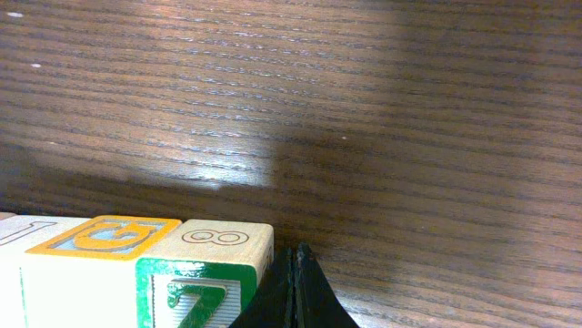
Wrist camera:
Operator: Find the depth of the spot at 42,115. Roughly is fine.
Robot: 10 cm
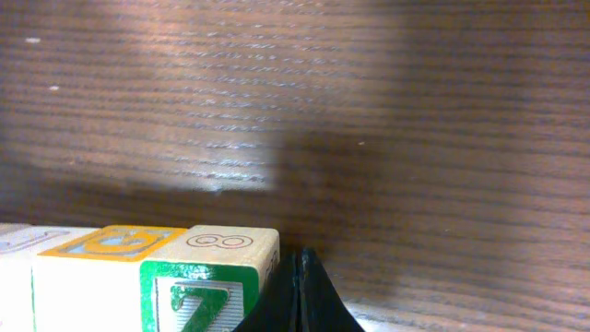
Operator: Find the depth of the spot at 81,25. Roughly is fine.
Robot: 10 cm
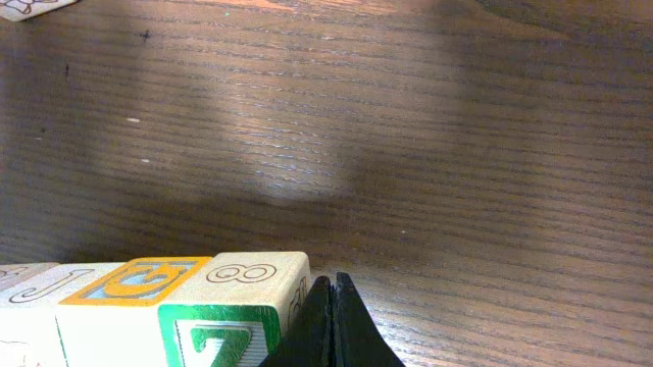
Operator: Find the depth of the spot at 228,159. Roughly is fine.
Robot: 13 cm
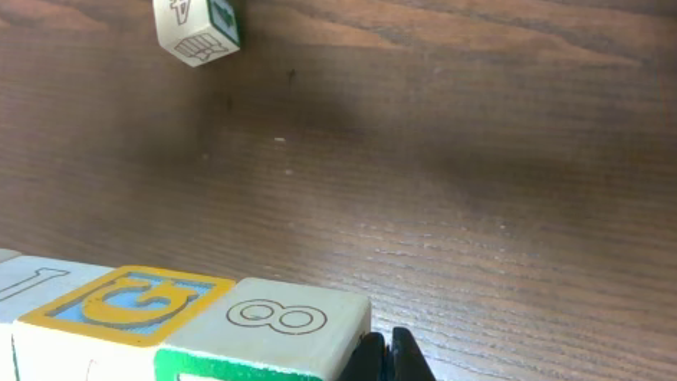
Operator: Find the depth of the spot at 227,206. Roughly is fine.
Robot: 24 cm
